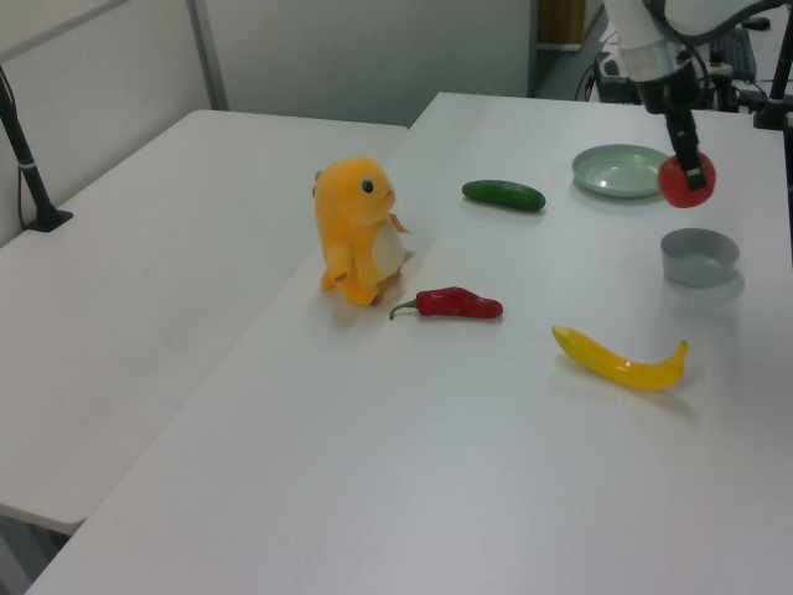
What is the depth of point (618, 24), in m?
0.978
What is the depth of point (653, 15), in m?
0.883
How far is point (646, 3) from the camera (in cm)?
94.4
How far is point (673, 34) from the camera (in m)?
0.874
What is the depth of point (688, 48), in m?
0.987
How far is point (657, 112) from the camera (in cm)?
103.4
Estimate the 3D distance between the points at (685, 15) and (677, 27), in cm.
1.8
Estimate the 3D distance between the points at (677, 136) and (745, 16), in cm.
19.7
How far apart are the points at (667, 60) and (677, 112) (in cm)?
7.6
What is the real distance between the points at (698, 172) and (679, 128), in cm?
7.5
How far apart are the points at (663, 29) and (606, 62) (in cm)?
18.3
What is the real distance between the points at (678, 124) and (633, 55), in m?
0.117
